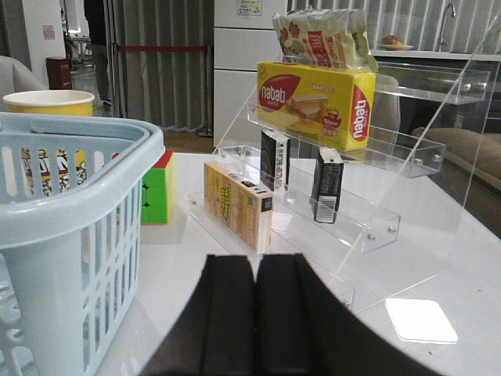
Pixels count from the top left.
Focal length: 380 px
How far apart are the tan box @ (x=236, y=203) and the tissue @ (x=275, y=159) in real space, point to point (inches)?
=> roughly 3.2 inches
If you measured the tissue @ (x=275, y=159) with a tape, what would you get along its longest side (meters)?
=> roughly 0.080 meters
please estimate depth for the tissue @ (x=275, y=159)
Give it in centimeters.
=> roughly 50.0 centimeters
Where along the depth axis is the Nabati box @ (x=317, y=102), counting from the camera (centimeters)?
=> roughly 48.4 centimeters
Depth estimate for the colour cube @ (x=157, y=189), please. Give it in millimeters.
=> roughly 556 millimeters
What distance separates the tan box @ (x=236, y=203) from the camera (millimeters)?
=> roughly 522 millimeters
